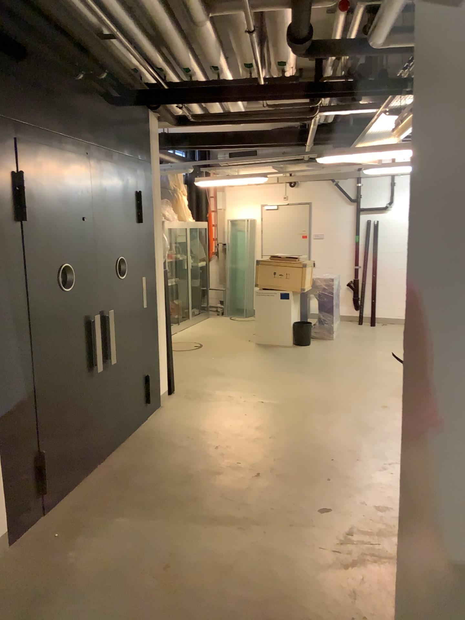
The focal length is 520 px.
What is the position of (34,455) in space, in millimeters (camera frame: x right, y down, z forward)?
(-1261, 971, 3291)

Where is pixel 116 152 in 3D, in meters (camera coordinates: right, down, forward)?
(-0.52, -0.68, 2.31)

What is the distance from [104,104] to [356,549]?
2715mm

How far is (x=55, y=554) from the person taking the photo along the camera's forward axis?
9.82ft

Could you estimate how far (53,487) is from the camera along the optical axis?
3518 mm

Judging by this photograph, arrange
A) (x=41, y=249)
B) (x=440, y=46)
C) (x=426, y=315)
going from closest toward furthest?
(x=440, y=46), (x=426, y=315), (x=41, y=249)

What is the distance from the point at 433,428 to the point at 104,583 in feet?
8.56

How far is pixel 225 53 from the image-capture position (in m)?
3.39

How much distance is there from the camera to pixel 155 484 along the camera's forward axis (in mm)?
3797

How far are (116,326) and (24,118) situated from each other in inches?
96.8

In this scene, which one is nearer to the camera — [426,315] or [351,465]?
[426,315]

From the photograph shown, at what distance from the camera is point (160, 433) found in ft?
15.5

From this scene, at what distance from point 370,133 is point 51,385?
101 inches

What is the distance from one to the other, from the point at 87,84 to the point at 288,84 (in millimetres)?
1675

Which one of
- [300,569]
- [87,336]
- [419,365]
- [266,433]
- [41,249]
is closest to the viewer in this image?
[419,365]

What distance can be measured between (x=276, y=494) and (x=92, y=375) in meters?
1.65

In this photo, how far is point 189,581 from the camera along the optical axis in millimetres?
2764

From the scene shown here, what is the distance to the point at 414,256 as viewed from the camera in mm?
820

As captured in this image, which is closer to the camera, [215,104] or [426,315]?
[426,315]

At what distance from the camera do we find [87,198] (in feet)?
12.7

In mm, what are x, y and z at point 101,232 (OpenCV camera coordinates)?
(-1044, -568, 4148)

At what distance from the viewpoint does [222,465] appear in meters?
4.09

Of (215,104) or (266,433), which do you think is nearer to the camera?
(215,104)
